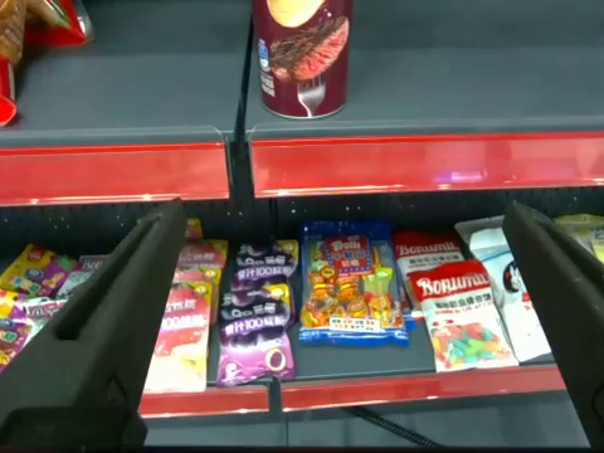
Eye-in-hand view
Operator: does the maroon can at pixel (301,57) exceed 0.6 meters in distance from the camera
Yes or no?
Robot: no
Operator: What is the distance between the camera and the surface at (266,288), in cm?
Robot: 64.9 centimeters, roughly.
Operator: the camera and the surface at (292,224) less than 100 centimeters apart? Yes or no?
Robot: yes
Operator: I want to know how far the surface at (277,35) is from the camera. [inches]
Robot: 10.2 inches.
